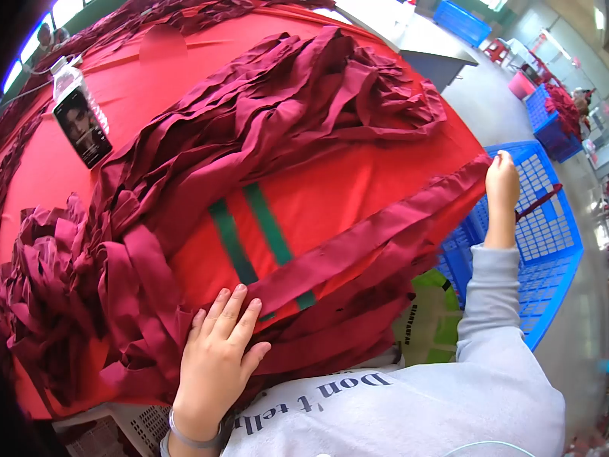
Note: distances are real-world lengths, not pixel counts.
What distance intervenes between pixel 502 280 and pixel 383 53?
0.60 m

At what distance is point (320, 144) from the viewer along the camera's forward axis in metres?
0.34

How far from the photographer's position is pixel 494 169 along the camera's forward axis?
28.1cm

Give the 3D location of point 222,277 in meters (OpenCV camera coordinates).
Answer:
(-0.102, 0.058, 0.272)

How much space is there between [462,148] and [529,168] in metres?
1.21

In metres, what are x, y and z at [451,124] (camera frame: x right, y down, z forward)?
(0.312, -0.232, 0.398)

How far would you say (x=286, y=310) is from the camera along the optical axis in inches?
10.49

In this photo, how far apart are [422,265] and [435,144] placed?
0.25 meters

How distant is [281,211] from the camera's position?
30.9cm

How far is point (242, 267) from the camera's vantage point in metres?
0.28

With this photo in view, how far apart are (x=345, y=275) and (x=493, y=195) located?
0.26 meters

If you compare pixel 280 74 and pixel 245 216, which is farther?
pixel 280 74

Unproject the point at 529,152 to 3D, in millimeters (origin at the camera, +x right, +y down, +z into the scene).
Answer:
(1339, -488, 866)

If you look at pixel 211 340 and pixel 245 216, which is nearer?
pixel 211 340

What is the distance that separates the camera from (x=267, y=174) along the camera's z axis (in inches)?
12.47

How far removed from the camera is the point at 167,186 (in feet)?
0.85

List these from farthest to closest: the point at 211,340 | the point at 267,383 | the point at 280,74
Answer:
the point at 280,74 → the point at 267,383 → the point at 211,340

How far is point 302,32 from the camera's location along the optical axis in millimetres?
463

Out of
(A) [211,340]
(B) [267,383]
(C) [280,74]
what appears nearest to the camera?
(A) [211,340]

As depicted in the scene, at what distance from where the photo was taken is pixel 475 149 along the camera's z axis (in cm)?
39.4

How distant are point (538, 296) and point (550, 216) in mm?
604

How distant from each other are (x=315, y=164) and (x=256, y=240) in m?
0.14
